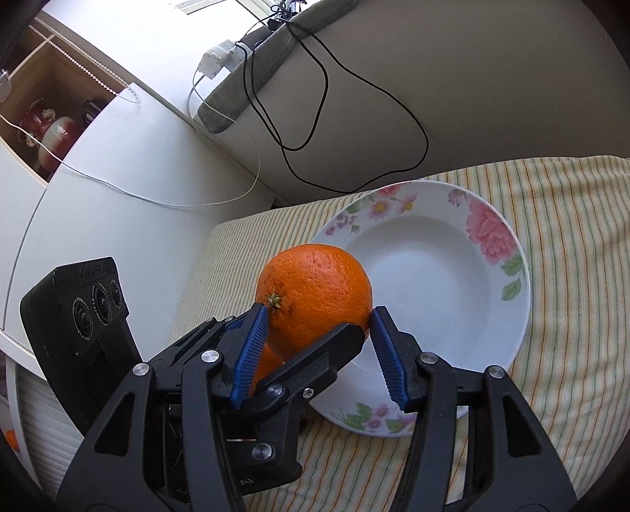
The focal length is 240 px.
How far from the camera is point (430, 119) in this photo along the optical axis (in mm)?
316

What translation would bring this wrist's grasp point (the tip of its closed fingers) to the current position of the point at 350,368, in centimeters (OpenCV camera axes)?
(2.3, 4.8, 2.6)

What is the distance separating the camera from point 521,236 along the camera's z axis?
0.409ft

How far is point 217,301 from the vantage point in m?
0.338

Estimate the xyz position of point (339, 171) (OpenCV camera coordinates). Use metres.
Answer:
(0.048, -0.162, 0.490)

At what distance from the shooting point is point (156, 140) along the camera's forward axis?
0.410m

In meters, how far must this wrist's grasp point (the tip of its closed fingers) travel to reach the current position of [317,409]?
0.066

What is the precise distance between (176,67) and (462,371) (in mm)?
729

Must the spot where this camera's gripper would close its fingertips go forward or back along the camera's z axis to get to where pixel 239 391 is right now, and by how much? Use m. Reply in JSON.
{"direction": "back", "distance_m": 0.062}

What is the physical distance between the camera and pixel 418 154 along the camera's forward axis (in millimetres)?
385

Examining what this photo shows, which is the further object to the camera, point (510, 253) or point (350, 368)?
point (350, 368)

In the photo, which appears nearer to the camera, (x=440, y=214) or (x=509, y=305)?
(x=509, y=305)

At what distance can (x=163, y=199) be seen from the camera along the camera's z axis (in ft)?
1.415

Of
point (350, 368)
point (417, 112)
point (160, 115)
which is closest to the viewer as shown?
point (350, 368)

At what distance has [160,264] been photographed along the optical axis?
423 mm

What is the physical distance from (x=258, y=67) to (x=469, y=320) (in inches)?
16.65

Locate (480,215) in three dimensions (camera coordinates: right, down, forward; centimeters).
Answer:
(10.3, -2.1, 12.7)

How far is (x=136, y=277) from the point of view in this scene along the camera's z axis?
15.02 inches

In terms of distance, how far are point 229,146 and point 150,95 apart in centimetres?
25.4

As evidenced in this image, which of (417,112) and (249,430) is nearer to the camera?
(249,430)

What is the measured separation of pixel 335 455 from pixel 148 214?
1.656 feet

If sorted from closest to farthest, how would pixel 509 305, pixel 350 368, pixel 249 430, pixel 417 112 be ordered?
pixel 249 430 → pixel 509 305 → pixel 350 368 → pixel 417 112

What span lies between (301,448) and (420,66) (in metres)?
0.452

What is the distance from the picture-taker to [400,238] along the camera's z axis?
18.1 cm

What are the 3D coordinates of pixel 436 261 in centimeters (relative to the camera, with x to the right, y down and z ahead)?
(8.5, 0.9, 15.7)

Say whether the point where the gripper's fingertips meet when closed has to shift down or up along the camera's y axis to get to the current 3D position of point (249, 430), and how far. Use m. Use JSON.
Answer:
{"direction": "down", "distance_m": 0.026}

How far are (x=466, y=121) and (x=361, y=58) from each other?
189mm
